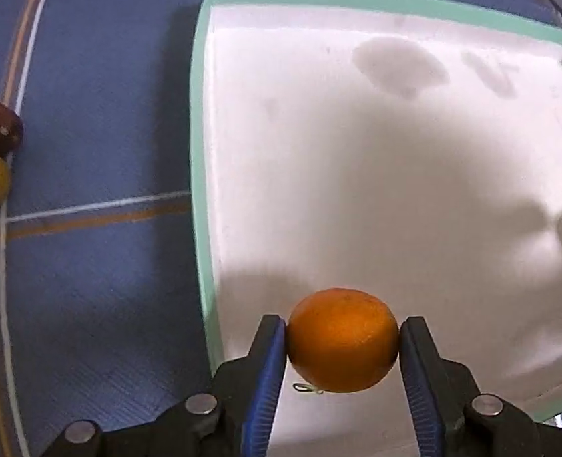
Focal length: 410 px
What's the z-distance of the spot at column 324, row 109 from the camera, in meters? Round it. In this image, the depth of the spot at column 324, row 109 is roughly 0.20 meters.
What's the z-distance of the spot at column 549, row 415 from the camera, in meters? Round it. In this image, the depth of the spot at column 549, row 415 is roughly 0.13 meters.
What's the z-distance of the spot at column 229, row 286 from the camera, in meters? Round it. In this image, the depth of the spot at column 229, row 286 is roughly 0.16 meters.
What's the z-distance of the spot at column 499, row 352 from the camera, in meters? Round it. In this image, the depth of the spot at column 499, row 352 is roughly 0.16 meters.
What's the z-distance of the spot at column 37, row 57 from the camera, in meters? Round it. In this image, the depth of the spot at column 37, row 57 is roughly 0.19 meters.
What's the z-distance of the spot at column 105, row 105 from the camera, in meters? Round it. In this image, the depth of the spot at column 105, row 105 is roughly 0.19 meters.
